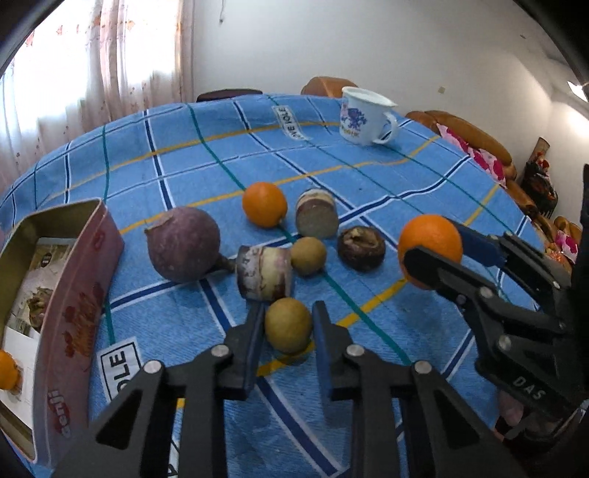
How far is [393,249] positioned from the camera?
0.181m

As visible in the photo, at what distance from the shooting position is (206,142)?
296mm

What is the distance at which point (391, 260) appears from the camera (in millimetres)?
173

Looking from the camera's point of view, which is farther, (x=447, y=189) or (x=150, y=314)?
(x=447, y=189)

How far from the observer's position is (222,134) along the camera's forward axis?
0.309 m

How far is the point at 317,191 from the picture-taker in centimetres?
17.8

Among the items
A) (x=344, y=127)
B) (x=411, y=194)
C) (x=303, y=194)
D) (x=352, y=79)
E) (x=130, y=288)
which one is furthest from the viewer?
(x=352, y=79)

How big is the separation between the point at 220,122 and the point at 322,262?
0.294 m

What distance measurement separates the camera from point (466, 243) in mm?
113

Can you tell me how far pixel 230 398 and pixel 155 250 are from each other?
0.089 m

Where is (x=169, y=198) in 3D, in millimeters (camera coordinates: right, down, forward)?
(-121, -54, 202)

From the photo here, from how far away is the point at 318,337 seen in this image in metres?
0.094

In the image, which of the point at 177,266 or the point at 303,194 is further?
the point at 303,194

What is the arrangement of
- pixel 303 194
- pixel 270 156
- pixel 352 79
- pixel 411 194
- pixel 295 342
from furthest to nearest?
1. pixel 352 79
2. pixel 270 156
3. pixel 411 194
4. pixel 303 194
5. pixel 295 342

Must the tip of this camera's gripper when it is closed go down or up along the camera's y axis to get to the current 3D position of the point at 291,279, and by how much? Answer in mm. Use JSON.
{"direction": "up", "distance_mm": 18}

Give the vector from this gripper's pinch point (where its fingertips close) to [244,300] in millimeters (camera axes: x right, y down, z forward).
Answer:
(-27, -4, 9)

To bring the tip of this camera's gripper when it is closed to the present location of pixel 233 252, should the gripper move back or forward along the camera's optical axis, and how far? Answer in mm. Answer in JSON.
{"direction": "forward", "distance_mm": 36}

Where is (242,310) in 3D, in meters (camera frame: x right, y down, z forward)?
(-0.028, 0.037, 0.135)

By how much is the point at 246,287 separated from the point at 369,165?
0.266 metres

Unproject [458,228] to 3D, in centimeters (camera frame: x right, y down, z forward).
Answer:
(11.1, -1.5, 11.5)

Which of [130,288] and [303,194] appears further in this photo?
[303,194]

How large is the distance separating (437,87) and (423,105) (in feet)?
1.115

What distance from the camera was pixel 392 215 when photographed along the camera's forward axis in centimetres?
20.9

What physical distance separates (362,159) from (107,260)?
340mm

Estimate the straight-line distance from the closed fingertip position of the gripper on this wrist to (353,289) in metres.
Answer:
0.053

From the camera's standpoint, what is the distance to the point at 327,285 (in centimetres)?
15.5

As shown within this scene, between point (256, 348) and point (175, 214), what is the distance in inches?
3.36
